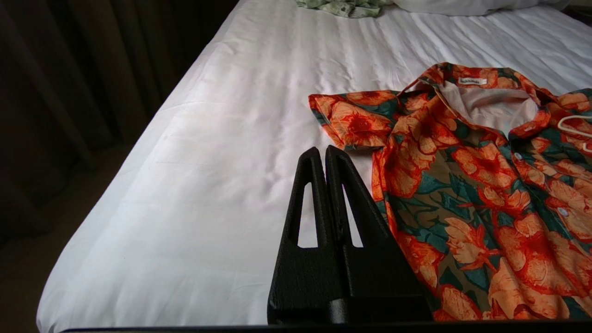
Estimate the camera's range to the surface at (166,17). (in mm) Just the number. 1636
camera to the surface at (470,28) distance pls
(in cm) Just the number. 94.7
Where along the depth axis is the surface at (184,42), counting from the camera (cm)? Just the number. 190.8
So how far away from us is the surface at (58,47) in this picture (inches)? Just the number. 38.7
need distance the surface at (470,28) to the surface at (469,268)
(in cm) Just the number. 91.3
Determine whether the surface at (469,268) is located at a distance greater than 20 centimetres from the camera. yes
